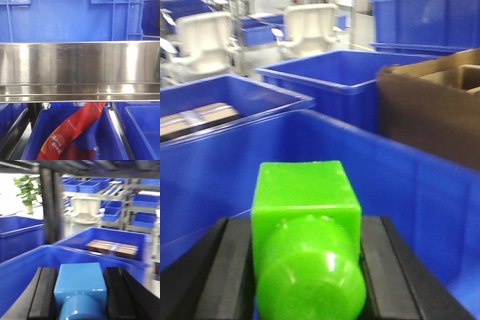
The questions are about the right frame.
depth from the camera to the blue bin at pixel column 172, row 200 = 497 millimeters
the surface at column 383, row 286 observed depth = 80 millimeters
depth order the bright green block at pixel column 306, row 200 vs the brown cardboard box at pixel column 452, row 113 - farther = the brown cardboard box
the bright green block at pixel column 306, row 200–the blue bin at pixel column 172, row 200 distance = 463 millimeters
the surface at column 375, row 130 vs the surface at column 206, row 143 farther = the surface at column 375, row 130
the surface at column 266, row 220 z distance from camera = 91 millimeters
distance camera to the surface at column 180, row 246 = 558 millimeters
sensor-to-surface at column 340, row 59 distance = 1105 millimeters
